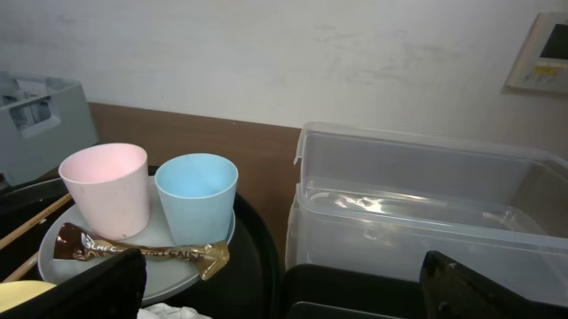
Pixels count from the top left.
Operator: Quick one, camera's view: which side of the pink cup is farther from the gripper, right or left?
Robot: left
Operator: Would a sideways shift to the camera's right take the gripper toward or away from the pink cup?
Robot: away from
